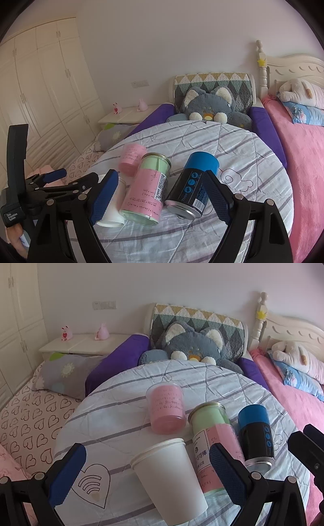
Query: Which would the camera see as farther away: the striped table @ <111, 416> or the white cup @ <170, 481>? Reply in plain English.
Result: The striped table is the farther one.
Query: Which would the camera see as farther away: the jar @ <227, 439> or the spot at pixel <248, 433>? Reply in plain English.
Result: The spot at pixel <248, 433> is the farther one.
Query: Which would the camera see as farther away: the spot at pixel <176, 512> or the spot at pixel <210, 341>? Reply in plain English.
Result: The spot at pixel <210, 341> is the farther one.
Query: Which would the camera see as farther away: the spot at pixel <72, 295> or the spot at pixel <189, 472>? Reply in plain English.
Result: The spot at pixel <72, 295> is the farther one.
